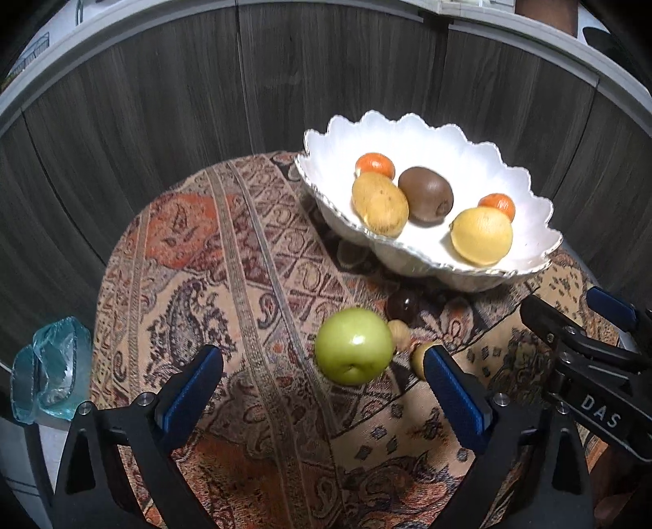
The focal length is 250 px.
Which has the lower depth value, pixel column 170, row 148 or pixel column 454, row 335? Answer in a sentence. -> In the depth comparison of pixel column 170, row 148 and pixel column 454, row 335, the closer one is pixel column 454, row 335.
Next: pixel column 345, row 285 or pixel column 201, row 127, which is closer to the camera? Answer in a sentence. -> Out of pixel column 345, row 285 and pixel column 201, row 127, closest to the camera is pixel column 345, row 285.
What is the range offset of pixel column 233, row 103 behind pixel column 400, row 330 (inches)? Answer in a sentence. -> The camera's distance to pixel column 233, row 103 is greater than its distance to pixel column 400, row 330 by 6.6 inches.
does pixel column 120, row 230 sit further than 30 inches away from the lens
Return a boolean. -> false
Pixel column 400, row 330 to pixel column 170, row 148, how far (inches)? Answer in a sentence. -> distance from pixel column 400, row 330 to pixel column 170, row 148 is roughly 17.3 inches
